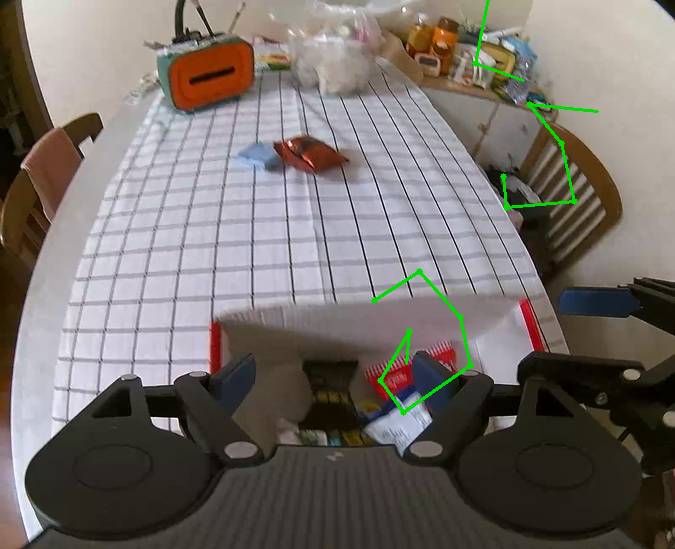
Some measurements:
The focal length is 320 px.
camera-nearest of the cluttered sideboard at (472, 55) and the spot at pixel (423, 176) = The spot at pixel (423, 176)
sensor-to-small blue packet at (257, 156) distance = 470mm
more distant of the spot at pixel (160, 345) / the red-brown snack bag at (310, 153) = The red-brown snack bag at (310, 153)
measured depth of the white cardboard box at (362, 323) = 267mm
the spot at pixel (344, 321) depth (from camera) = 258mm
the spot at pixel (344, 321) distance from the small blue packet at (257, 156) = 341mm
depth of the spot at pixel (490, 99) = 773mm
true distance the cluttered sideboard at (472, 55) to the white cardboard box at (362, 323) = 912mm
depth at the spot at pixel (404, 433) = 251mm
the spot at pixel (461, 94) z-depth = 755mm
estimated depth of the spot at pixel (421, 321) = 280mm
